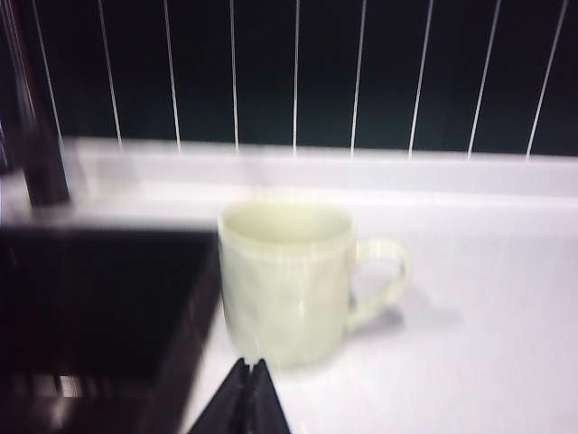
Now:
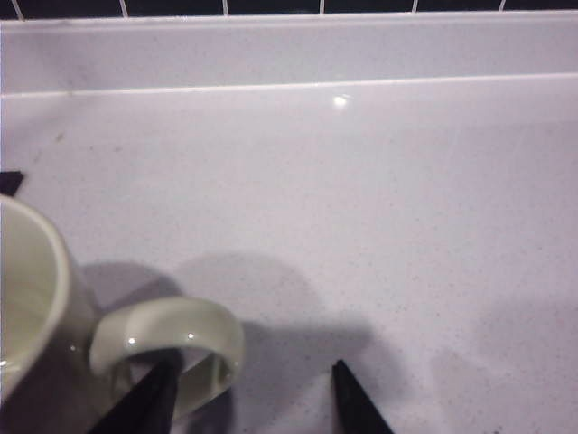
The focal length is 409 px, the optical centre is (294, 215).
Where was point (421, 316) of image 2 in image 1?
[481, 302]
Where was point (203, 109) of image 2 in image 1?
[333, 202]
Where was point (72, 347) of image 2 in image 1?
moved
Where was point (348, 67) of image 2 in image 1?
[425, 186]
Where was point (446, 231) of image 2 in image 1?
[495, 271]
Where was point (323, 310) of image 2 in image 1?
[423, 293]
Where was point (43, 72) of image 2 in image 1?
[240, 174]
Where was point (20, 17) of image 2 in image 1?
[236, 142]
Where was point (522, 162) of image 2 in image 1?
[545, 245]
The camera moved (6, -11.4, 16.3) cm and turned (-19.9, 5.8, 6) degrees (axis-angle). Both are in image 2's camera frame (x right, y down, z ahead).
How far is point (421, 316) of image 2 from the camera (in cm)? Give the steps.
Same point in image 1: (481, 302)
Lens distortion: small
Without the rotation = (481, 302) rotated by (19.9, -5.8, -6) degrees = (432, 141)
Disparity in y = 141 - 316 = -175 px
Pixels from centre = 141 - 215 = -74 px
Depth = (focal length × move down - pixels from centre × move ahead) / disparity = (409 × (-11.4) - (-74) × 16.3) / (-175) = (-4662.6 - (-1206.2)) / (-175) = -3456.4 / (-175) = 19.8 cm
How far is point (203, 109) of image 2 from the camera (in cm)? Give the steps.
Same point in image 1: (333, 202)
Lens distortion: small
Without the rotation = (333, 202) rotated by (19.9, -5.8, -6) degrees = (283, 50)
Disparity in x = 283 - 203 = 80 px
Pixels from centre = 283 - 294 = -11 px
Depth = (focal length × move right - pixels from centre × move ahead) / disparity = (409 × 6 - (-11) × 16.3) / 80 = (2454 - (-179.3)) / 80 = 2633.3 / 80 = 32.9 cm
